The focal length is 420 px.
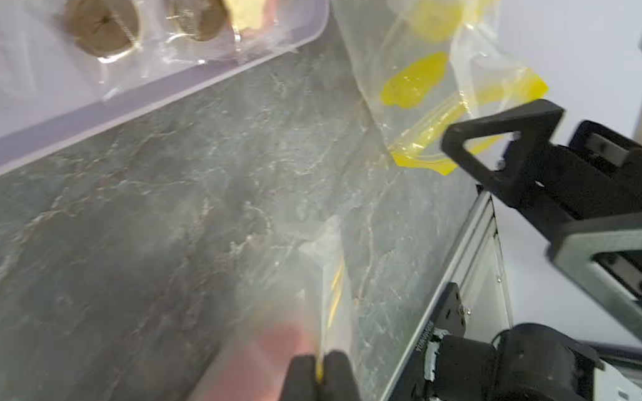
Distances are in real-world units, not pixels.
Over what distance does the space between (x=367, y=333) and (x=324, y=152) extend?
0.512ft

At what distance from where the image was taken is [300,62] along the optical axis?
307 mm

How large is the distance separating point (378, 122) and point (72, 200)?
0.912ft

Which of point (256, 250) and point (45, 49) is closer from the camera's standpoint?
point (45, 49)

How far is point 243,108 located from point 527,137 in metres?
0.167

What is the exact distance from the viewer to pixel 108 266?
198mm

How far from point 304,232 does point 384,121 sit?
147mm

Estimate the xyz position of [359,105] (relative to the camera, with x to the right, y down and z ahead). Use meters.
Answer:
(0.034, -0.082, 0.373)

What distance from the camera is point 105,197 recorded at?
0.195 m

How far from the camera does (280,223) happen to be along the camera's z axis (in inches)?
11.54

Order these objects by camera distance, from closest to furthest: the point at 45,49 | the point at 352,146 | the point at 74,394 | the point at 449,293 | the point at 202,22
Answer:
the point at 45,49 < the point at 74,394 < the point at 202,22 < the point at 352,146 < the point at 449,293

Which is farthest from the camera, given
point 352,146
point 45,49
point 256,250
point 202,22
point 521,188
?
point 352,146

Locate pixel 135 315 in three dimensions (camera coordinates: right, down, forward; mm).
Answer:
(-90, 50, 210)

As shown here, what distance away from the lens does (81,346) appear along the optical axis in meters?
0.191

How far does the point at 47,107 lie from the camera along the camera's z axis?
0.553ft

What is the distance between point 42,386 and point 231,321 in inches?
3.98

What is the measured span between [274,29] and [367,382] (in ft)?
0.932

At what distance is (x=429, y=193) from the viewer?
50.2 cm

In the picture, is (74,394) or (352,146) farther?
(352,146)

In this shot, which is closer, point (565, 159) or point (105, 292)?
point (105, 292)

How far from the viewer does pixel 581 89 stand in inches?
21.93

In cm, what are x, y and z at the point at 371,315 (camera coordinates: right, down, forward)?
(4.3, 9.2, 39.1)

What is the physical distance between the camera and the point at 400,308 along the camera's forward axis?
435 millimetres
